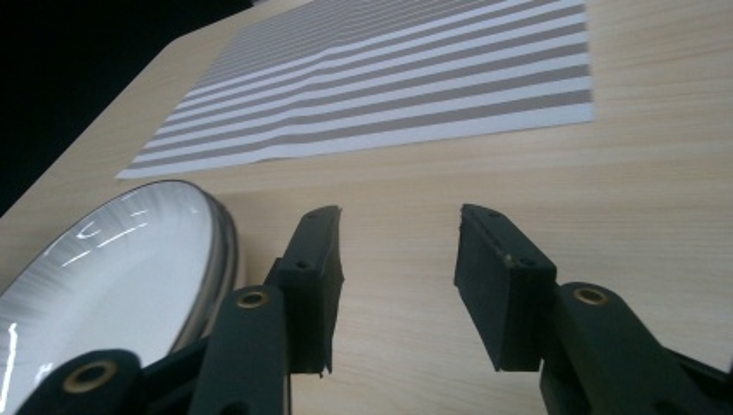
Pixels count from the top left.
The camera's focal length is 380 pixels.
[INFO] pixel (605, 308) depth (cm): 6.4
[INFO] distance camera to pixel (358, 95) (cm): 30.3
[INFO] sensor-to-pixel (498, 277) distance (cm): 7.5
[INFO] distance from camera to pixel (707, 268) (cm): 13.4
[INFO] depth reading for pixel (19, 372) (cm): 22.5
